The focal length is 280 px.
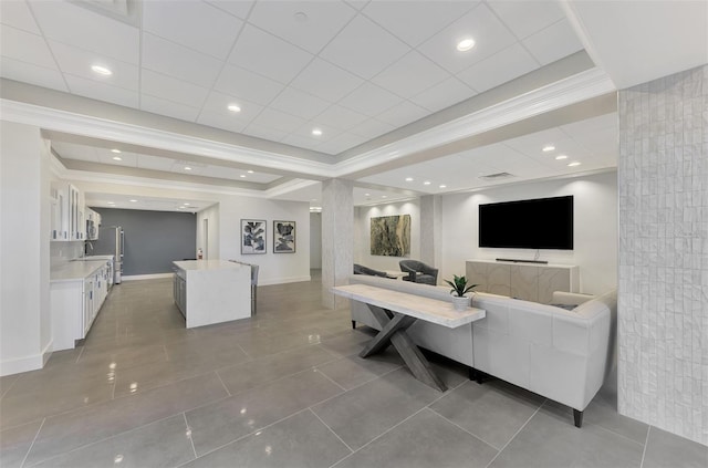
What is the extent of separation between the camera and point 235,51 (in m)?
2.29

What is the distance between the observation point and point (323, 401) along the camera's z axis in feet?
7.64

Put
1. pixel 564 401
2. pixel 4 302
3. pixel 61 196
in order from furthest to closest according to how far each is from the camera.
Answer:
pixel 61 196 → pixel 4 302 → pixel 564 401

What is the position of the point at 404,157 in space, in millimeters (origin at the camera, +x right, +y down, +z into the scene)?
(730, -1107, 4047)

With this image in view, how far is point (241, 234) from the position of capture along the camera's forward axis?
7.93 m

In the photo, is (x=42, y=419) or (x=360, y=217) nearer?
(x=42, y=419)

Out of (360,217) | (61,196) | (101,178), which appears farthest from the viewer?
(360,217)

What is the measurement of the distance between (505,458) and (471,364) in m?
0.92

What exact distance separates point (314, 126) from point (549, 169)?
15.0 feet

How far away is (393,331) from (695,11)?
9.59ft

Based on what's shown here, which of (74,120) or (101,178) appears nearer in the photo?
(74,120)

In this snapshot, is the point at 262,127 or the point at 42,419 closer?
the point at 42,419

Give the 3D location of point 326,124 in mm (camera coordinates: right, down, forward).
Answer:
(-365, -1474, 3754)

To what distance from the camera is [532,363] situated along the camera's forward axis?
218 cm

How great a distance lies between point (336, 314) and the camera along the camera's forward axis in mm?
4973

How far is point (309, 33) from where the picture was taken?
6.88 feet

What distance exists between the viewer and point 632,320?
2.11 meters

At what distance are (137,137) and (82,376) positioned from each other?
2651mm

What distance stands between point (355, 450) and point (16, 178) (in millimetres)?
4010

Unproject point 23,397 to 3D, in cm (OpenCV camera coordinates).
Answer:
(-280, 139, 236)

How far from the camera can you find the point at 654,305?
6.63 ft

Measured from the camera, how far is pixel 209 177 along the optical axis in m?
7.16

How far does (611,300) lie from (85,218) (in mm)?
9045
